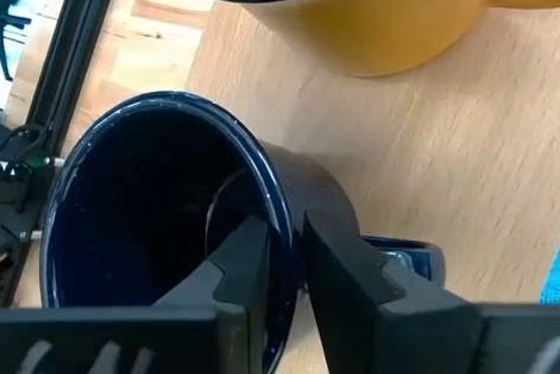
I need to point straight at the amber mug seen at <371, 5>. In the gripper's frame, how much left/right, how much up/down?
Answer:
Right 2.3 centimeters / up 5.8 centimeters
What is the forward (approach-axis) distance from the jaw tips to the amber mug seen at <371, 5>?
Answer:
2.2 centimeters
